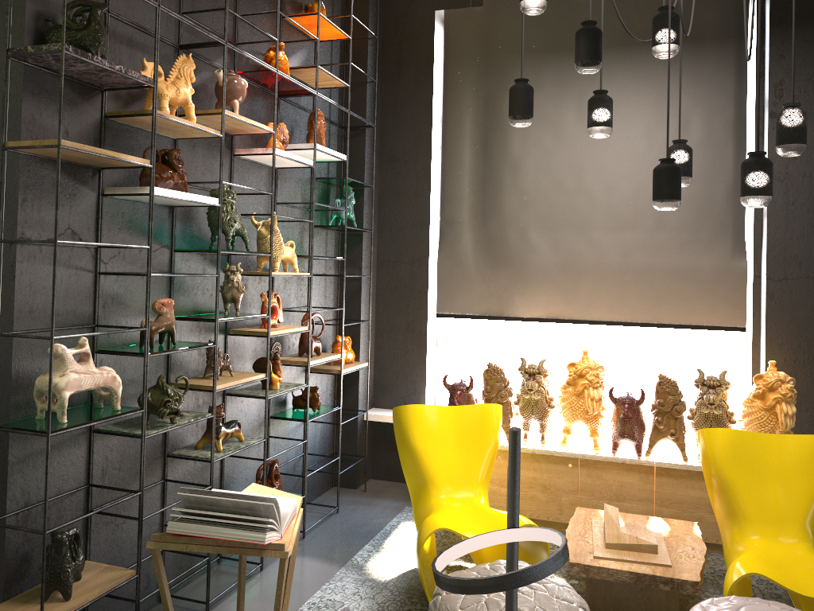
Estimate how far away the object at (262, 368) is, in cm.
412.0
